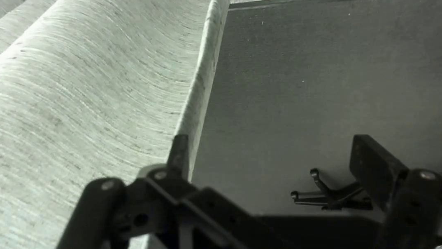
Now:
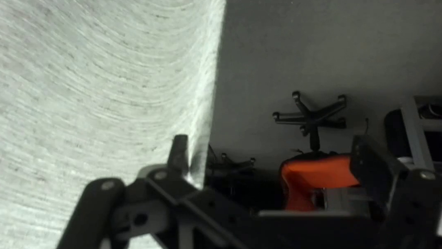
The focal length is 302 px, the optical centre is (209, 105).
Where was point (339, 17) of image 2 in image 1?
[351, 94]
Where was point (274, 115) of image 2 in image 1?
[293, 194]
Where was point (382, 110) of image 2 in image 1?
hidden
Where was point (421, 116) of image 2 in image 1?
out of view
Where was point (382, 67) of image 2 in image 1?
[403, 143]
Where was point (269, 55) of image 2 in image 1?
[283, 131]
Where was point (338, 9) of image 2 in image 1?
[349, 86]
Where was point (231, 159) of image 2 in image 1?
hidden
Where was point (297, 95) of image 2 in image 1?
[316, 173]
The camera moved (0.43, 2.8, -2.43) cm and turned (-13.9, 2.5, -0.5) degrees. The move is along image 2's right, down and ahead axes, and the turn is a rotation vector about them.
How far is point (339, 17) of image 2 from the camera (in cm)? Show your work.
Match in image 1: (351, 94)
Lens distortion: small
Corrected for the turn = (351, 94) rotated by (13.9, -2.5, 0.5) degrees = (341, 21)
Disparity in y = 21 − 17 = 4 px, too small to triangulate
Depth by eye ≈ 176.9 cm
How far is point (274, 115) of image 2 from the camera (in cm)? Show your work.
Match in image 1: (293, 194)
Lens distortion: small
Corrected for the turn = (293, 194) rotated by (13.9, -2.5, 0.5) degrees = (275, 118)
Disparity in y = 118 − 115 = 3 px, too small to triangulate
Depth by eye ≈ 269.6 cm
